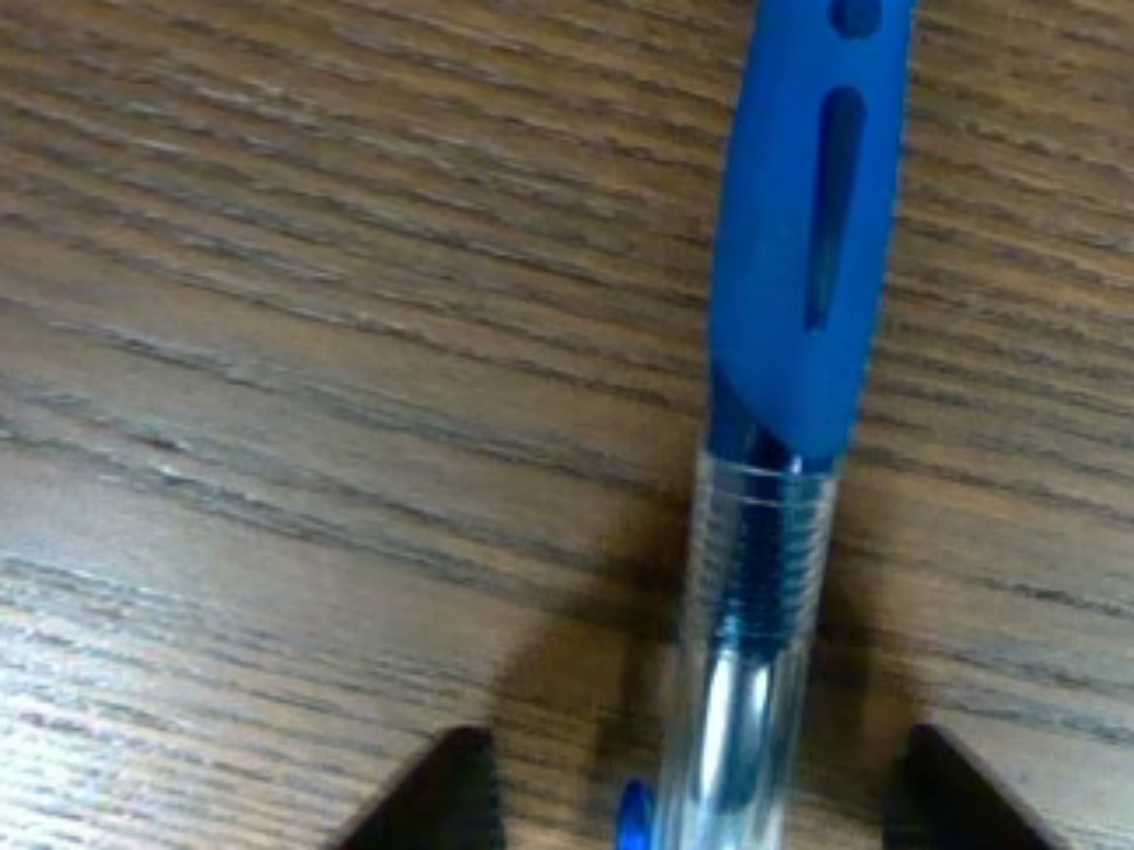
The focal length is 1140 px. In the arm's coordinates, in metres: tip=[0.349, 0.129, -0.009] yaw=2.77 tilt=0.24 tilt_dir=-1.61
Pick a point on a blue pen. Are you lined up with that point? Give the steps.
Blue pen: at (810, 173)
Where the gripper would land: (705, 785)
Offset right in the picture ≈ 0.008 m
Offset up in the picture ≈ 0.051 m
Picture right, in the arm's axes = (cos(yaw), sin(yaw)) = (cos(2.77), sin(2.77)) = (-0.932, 0.363)
Picture up, in the arm's axes = (-sin(yaw), cos(yaw)) = (-0.363, -0.932)
Move = offset right × picture right + offset up × picture up = 0.008 × (-0.932, 0.363) + 0.051 × (-0.363, -0.932) = (-0.026, -0.045) m
New position = tip + move = (0.349, 0.129) + (-0.026, -0.045) = (0.323, 0.084) m
Distance to move = √((-0.026)² + (-0.045)²) = 0.052 m
Lined up (within 0.02 m)? 0.052 ≥ 0.02, so no
